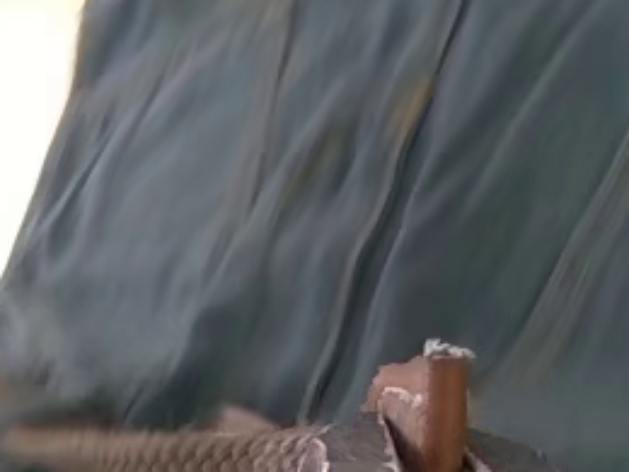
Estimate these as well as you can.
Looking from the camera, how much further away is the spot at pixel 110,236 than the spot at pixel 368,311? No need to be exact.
Something like 5 inches.
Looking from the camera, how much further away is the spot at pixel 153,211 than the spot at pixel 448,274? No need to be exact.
Something like 5 inches.
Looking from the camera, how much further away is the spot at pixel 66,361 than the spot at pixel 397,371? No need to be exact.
Something like 10 inches.
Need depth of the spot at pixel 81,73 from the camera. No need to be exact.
19 inches from the camera.
